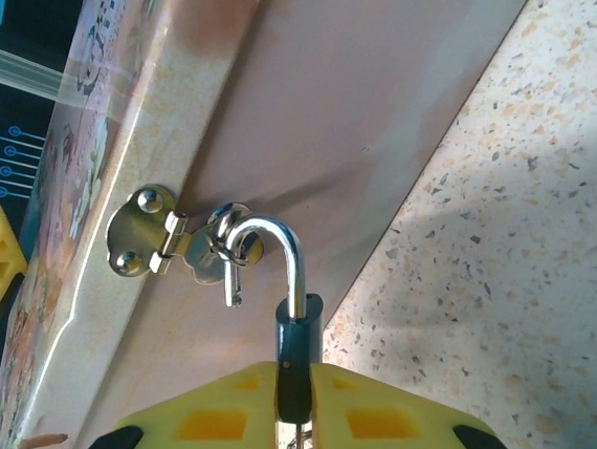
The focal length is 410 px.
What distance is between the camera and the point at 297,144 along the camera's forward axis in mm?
100

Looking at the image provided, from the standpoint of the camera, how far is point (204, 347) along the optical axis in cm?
12.4

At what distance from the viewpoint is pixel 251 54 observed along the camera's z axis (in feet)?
0.274

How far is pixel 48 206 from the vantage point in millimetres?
166

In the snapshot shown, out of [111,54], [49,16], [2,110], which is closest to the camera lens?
[111,54]

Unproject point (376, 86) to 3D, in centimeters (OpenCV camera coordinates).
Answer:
(1.9, -3.4, 10.3)

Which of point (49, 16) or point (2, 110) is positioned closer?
point (49, 16)

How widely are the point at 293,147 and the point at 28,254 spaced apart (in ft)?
0.514

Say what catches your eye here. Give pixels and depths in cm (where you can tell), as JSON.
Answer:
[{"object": "pink tin", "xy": [308, 101], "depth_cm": 9.6}, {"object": "shackle", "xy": [271, 232]}, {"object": "hasp", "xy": [146, 237], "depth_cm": 9.0}, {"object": "padlock", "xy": [295, 326], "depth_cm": 8.9}, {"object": "table", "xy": [496, 269], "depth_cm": 10.5}]

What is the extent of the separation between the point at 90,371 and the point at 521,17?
5.85 inches

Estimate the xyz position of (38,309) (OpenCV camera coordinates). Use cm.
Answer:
(-8.5, 2.8, 13.0)

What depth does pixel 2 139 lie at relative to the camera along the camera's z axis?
68.3 centimetres

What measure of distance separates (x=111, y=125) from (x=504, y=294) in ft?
0.333

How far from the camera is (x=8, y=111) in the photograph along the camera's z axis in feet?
2.282

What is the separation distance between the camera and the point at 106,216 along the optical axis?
3.37 inches

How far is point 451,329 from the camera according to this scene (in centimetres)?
11.0

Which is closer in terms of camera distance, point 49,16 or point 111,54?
point 111,54

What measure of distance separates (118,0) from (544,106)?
12.0 cm
